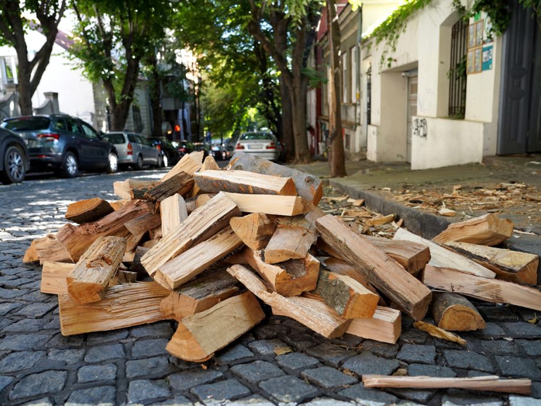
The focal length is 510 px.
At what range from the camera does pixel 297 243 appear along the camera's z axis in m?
2.97

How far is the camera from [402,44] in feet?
42.7

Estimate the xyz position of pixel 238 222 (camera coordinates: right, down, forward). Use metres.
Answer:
(-0.20, 0.12, 3.20)

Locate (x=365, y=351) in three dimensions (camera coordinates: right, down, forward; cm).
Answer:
(50, 77, 265)

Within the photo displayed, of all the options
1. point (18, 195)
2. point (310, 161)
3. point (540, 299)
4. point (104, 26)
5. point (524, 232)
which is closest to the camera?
point (540, 299)

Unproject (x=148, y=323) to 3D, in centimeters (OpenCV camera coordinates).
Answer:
(-73, 72, 307)

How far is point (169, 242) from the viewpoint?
3234 mm

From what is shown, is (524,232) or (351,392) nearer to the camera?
(351,392)

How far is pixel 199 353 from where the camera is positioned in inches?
98.7

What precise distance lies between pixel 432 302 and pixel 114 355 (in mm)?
1826

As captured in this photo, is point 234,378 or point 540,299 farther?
point 540,299

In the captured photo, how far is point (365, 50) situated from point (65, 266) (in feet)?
49.6

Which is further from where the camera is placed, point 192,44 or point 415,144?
point 192,44

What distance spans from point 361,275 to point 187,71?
28860 millimetres

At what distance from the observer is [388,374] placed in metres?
2.44

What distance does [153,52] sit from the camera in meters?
28.0

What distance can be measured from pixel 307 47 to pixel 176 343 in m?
18.7

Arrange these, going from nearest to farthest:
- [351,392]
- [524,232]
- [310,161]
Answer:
[351,392], [524,232], [310,161]

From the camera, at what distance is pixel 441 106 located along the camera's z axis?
11008mm

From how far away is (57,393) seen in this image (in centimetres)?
232

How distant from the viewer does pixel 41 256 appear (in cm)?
426

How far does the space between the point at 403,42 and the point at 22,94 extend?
12.1 metres

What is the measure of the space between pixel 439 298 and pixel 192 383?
4.94 feet
